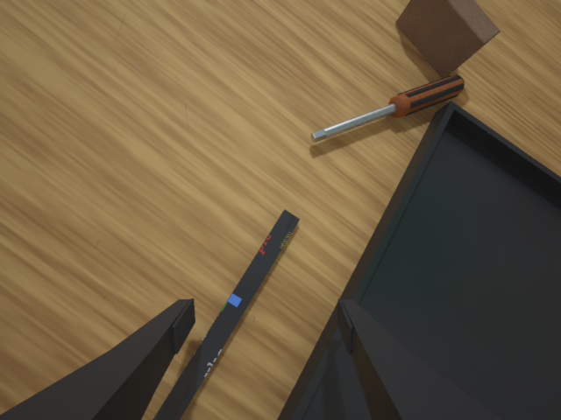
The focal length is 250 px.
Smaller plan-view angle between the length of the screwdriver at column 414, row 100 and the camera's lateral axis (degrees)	25
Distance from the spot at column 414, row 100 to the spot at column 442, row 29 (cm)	7.0
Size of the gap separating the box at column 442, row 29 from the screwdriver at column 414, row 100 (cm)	0.5
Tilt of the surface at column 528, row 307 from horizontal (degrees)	0
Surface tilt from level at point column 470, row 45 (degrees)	90
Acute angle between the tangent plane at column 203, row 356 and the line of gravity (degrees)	90
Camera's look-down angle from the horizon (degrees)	76
